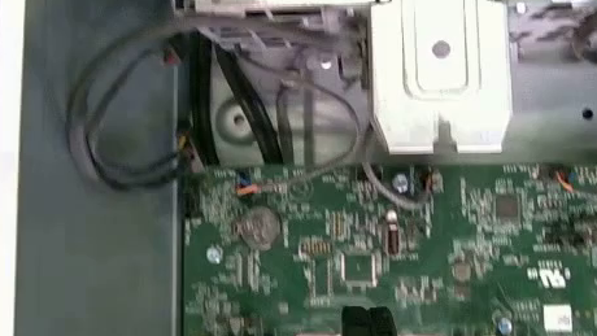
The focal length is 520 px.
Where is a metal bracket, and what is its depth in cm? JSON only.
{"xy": [439, 40], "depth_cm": 18.0}
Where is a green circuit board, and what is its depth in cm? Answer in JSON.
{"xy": [502, 248], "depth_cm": 25.3}
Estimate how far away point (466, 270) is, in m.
0.252
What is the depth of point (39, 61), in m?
0.141
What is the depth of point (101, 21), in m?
0.181
